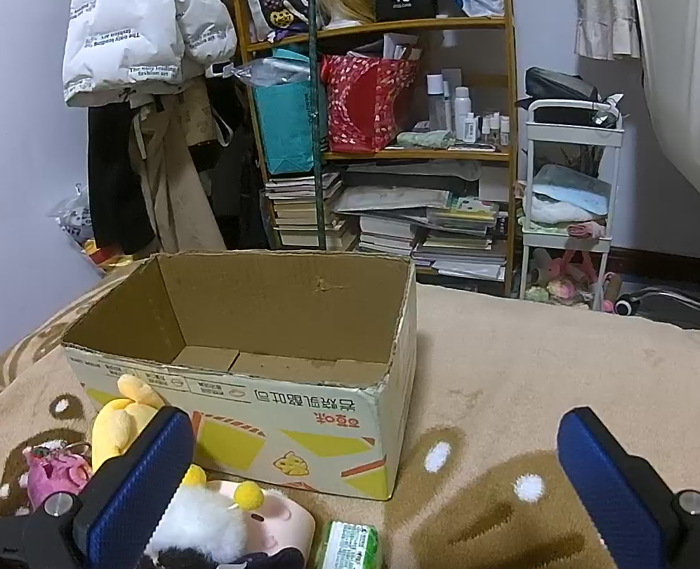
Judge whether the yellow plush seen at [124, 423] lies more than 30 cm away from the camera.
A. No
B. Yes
A
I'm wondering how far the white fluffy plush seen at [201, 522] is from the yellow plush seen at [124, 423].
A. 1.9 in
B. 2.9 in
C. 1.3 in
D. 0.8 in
B
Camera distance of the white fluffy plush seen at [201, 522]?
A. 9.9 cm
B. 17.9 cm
B
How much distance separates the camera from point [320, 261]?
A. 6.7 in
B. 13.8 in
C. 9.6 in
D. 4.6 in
B
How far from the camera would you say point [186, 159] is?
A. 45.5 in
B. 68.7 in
A
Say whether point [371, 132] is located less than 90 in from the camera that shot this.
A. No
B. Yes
B
